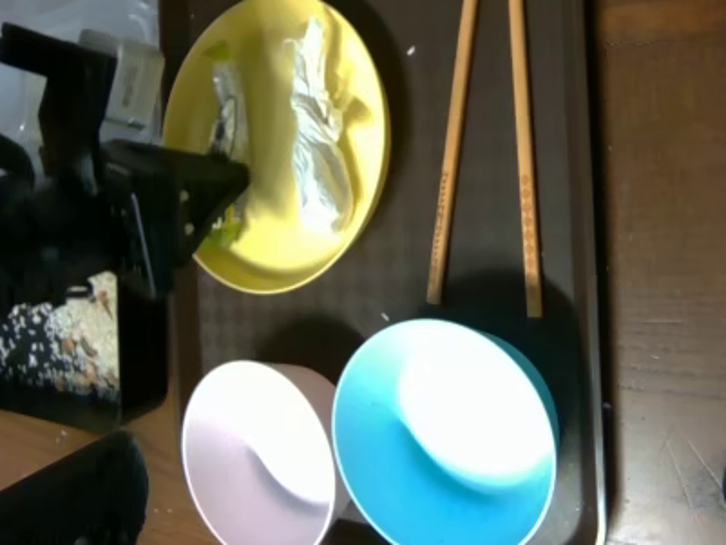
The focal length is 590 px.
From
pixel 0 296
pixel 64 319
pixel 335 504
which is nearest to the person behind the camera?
pixel 0 296

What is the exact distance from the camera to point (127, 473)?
3.78 inches

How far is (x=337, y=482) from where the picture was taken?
0.325 m

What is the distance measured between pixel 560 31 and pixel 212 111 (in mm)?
240

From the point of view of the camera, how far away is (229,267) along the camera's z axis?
15.84 inches

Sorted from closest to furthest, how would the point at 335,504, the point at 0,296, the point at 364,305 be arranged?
1. the point at 0,296
2. the point at 335,504
3. the point at 364,305

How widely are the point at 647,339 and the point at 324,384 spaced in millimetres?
189

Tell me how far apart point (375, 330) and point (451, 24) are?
17.8 cm

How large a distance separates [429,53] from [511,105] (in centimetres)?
5.9

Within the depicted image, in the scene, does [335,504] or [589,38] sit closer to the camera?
[589,38]

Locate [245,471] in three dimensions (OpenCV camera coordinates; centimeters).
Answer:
(-7.6, 13.1, 39.8)

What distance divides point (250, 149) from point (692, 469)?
0.316 meters

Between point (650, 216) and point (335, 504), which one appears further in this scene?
point (335, 504)

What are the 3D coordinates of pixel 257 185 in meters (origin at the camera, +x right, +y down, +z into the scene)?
(-0.068, -0.057, 0.395)

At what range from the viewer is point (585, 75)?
10.72 inches

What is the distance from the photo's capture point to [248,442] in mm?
404

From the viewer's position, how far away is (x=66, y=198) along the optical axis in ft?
1.020

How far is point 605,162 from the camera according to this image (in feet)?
0.900

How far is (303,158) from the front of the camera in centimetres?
34.4

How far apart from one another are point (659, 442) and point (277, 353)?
9.36 inches

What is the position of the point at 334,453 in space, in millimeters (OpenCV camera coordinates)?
(-14, 96, 315)

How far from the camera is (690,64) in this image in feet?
0.825

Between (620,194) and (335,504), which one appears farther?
(335,504)
